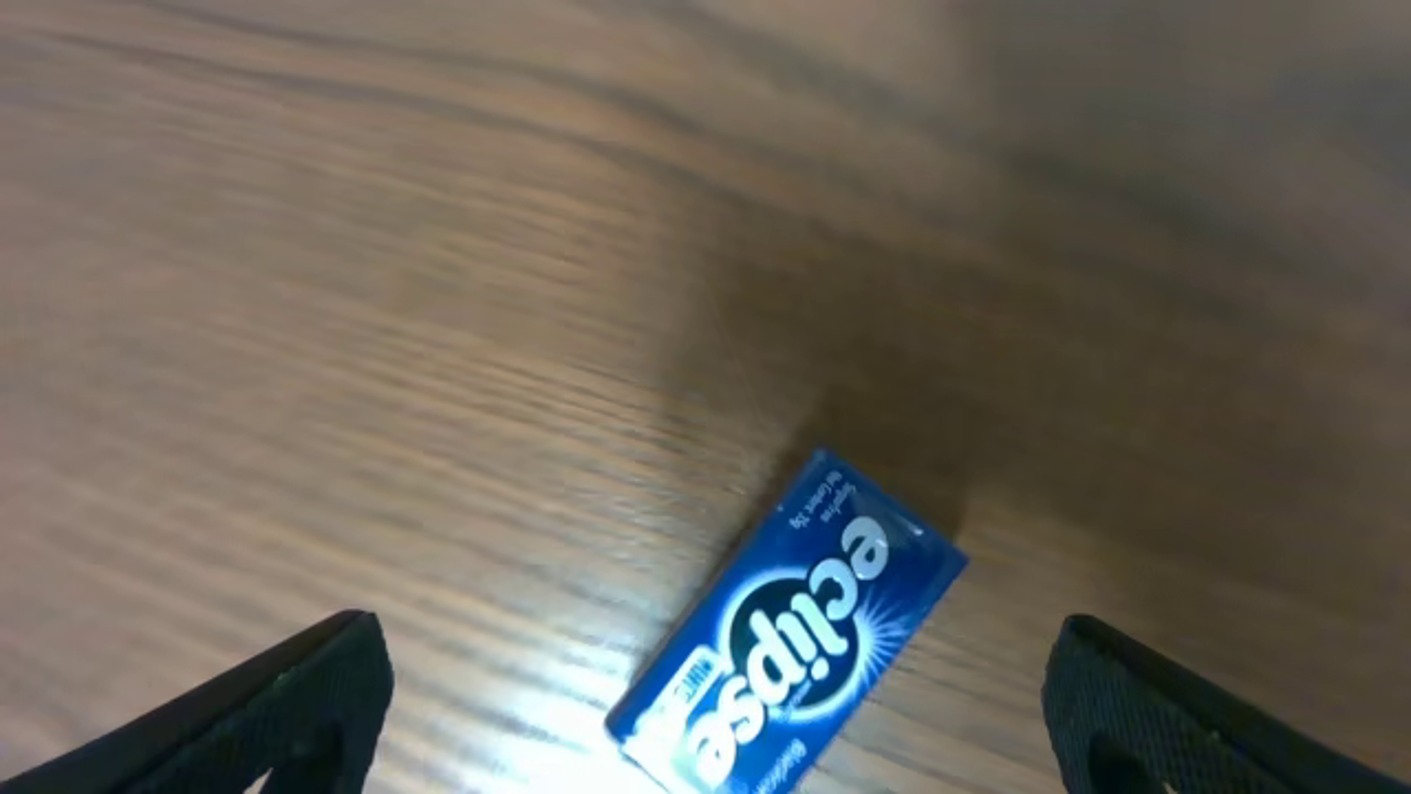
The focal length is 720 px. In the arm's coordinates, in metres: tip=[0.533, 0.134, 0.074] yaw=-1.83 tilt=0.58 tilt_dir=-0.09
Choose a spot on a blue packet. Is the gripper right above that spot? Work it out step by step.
Blue packet: at (752, 687)
Spot straight below the gripper: (734, 589)
Error right in the picture ≈ 0.004 m
Error up in the picture ≈ -0.020 m
Picture right, in the arm's axes = (cos(yaw), sin(yaw)) = (cos(-1.83), sin(-1.83)) = (-0.256, -0.967)
Picture up, in the arm's axes = (-sin(yaw), cos(yaw)) = (0.967, -0.256)
Move = error right * picture right + error up * picture up = 0.004 * (-0.256, -0.967) + (-0.020) * (0.967, -0.256) = (-0.020, 0.001) m
Goal = tip + move = (0.533, 0.134) + (-0.020, 0.001) = (0.513, 0.135) m
Length of the move = sqrt((-0.020)^2 + 0.001^2) = 0.02002 m
Lined up (within 0.02 m)? 0.02002 >= 0.02, so no
